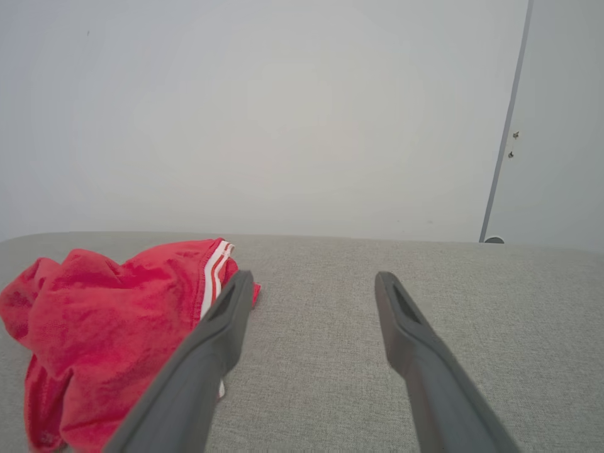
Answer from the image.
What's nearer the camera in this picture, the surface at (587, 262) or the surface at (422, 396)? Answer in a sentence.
Between the surface at (587, 262) and the surface at (422, 396), the one closer to the camera is the surface at (422, 396).
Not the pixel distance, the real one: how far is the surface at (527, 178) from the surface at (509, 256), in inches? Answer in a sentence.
Measured point to point, the surface at (527, 178) and the surface at (509, 256) are 12.6 inches apart.
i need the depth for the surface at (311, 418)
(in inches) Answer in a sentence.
The z-distance from the camera to the surface at (311, 418) is 8.4 inches.
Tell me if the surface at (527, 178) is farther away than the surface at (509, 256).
Yes
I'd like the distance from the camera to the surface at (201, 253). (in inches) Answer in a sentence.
The scene depth at the surface at (201, 253) is 11.9 inches.
